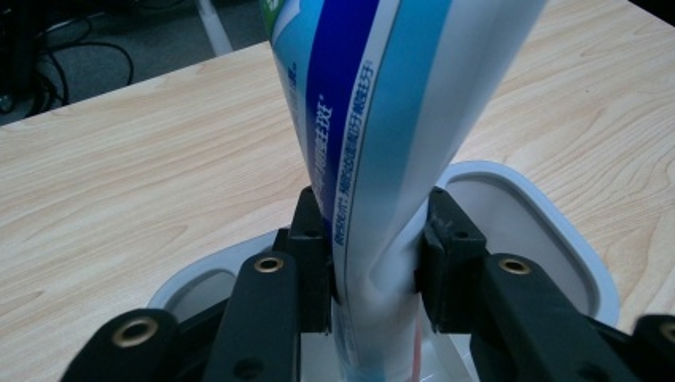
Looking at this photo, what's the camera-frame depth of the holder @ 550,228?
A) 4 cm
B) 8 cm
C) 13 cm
C

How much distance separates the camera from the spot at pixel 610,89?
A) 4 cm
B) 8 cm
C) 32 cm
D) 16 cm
C

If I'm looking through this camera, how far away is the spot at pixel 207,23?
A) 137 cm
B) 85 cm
A

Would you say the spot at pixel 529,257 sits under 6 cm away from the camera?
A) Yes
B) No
B

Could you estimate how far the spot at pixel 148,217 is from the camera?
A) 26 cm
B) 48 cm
A

